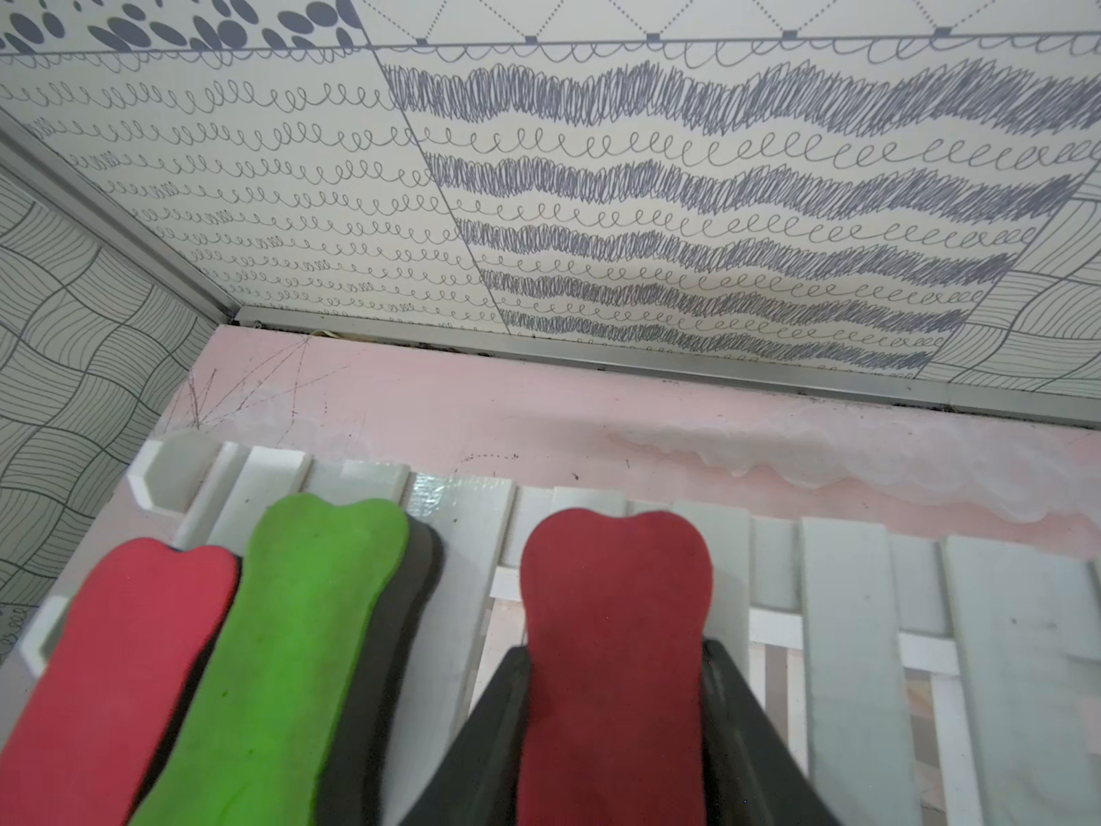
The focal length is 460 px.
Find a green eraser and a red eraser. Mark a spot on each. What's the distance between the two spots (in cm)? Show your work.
Green eraser: pixel (278, 752), depth ~ 8.3 cm
Red eraser: pixel (612, 577), depth ~ 9.3 cm
Difference across the image ~ 6.6 cm
Depth difference = 9.3 - 8.3 = 1.0 cm
Distance = sqrt(difference across the image**2 + depth difference**2) = sqrt(6.6**2 + 1.0**2) = 6.7 cm
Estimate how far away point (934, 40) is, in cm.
22.0
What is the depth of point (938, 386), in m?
0.430
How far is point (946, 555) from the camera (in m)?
0.105
